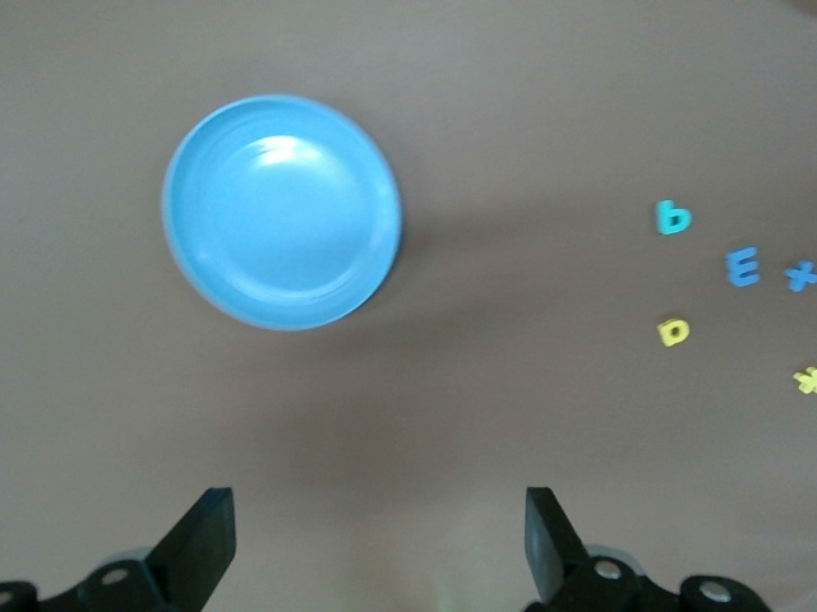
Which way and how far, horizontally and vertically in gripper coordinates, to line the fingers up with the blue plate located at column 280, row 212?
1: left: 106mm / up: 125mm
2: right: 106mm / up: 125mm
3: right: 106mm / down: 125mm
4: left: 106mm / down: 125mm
1
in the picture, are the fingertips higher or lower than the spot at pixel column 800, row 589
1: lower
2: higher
2
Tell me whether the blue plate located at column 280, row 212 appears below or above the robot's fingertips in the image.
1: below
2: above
2
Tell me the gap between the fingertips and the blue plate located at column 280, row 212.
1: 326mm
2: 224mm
1
